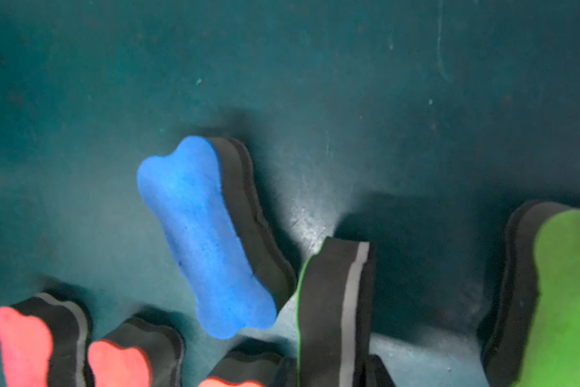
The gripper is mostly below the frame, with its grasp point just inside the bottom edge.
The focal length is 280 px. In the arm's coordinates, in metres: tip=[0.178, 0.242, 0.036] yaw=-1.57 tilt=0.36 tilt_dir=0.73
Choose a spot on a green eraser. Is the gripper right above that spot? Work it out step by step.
Green eraser: pixel (333, 302)
Where the gripper would land: (335, 379)
Error right in the image ~ 0.000 m
Error up in the image ~ 0.029 m
Image right, in the arm's axes = (cos(yaw), sin(yaw)) = (cos(-1.57), sin(-1.57)) = (0.001, -1.000)
Image up, in the arm's axes = (-sin(yaw), cos(yaw)) = (1.000, 0.001)
Move = error right * image right + error up * image up = 0.000 * (0.001, -1.000) + 0.029 * (1.000, 0.001) = (0.029, 0.000) m
Target = tip + move = (0.178, 0.242) + (0.029, 0.000) = (0.207, 0.242) m
Length of the move = sqrt(0.029**2 + 0.000**2) = 0.029 m
Lined up (within 0.02 m)? 0.029 >= 0.02, so no
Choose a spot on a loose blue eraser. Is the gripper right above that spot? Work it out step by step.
Loose blue eraser: pixel (206, 238)
Where the gripper would land: (335, 379)
Error right in the image ~ -0.051 m
Error up in the image ~ 0.041 m
Image right, in the arm's axes = (cos(yaw), sin(yaw)) = (cos(-1.57), sin(-1.57)) = (0.001, -1.000)
Image up, in the arm's axes = (-sin(yaw), cos(yaw)) = (1.000, 0.001)
Move = error right * image right + error up * image up = -0.051 * (0.001, -1.000) + 0.041 * (1.000, 0.001) = (0.041, 0.051) m
Target = tip + move = (0.178, 0.242) + (0.041, 0.051) = (0.219, 0.293) m
Length of the move = sqrt(0.041**2 + 0.051**2) = 0.065 m
Lined up (within 0.02 m)? 0.065 >= 0.02, so no
